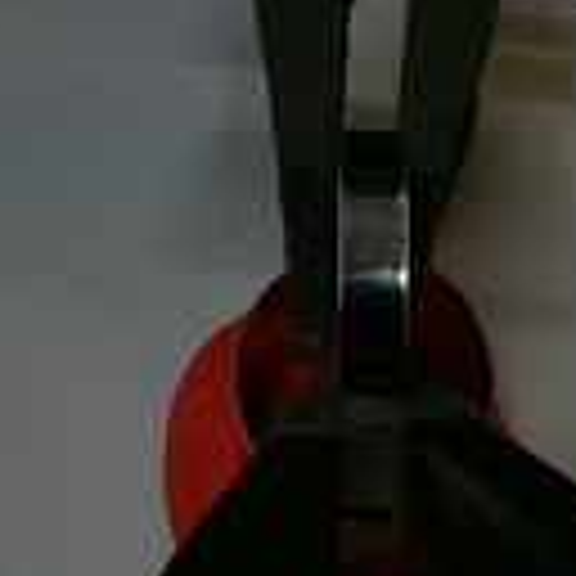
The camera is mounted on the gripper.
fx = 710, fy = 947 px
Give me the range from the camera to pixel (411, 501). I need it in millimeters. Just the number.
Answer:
114
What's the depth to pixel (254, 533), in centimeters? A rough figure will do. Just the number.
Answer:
10
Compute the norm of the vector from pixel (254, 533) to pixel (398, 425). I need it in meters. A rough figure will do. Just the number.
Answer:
0.03
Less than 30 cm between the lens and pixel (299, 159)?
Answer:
Yes
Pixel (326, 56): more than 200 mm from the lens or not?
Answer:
No
